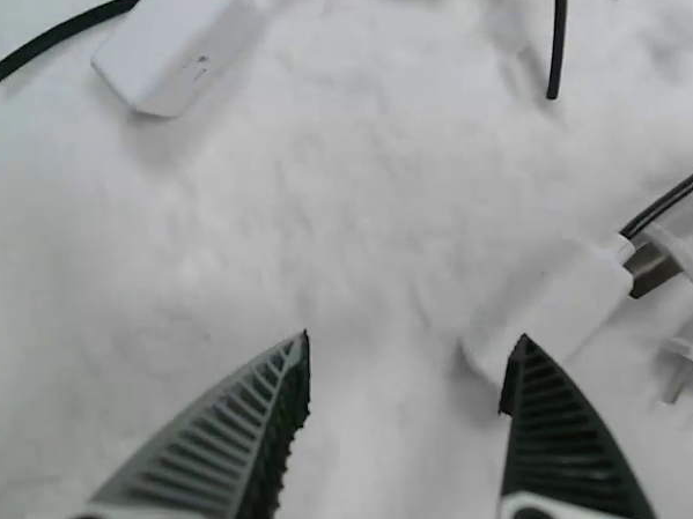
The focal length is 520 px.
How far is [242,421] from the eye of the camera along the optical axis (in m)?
0.099

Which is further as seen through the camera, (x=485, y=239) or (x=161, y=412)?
(x=161, y=412)

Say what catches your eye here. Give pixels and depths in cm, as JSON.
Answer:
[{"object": "white block", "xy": [179, 39], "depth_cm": 15.1}]

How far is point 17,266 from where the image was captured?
0.176 metres

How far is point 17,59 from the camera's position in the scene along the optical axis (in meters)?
0.167

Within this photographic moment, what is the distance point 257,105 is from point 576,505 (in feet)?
0.418

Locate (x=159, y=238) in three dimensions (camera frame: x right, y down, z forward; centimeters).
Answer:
(-6.1, -0.7, 16.9)

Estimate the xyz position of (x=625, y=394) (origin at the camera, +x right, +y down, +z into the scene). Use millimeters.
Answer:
(85, 41, 166)

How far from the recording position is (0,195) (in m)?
0.172

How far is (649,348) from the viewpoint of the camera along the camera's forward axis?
0.534 ft

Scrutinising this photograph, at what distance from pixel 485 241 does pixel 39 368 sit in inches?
6.19

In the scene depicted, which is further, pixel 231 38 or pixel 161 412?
pixel 161 412

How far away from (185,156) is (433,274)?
85mm

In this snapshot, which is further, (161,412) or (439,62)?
(161,412)

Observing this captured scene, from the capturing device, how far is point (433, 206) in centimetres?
15.8

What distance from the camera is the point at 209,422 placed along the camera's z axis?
3.85 inches

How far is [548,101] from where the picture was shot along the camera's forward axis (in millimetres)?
150
